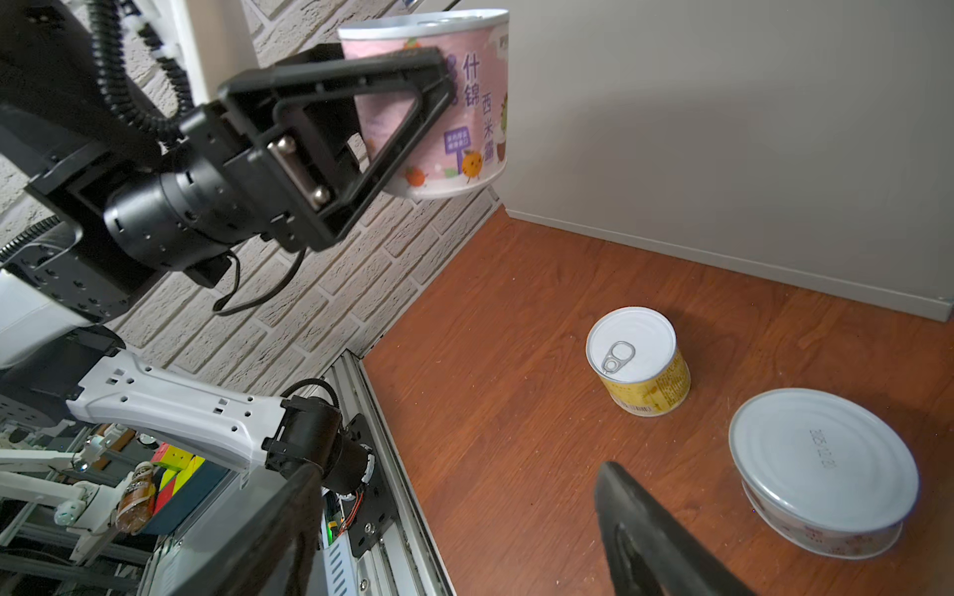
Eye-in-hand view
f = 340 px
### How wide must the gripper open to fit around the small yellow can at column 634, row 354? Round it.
0.07 m

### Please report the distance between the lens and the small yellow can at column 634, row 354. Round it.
0.30 m

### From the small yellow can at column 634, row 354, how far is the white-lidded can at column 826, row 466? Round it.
0.12 m

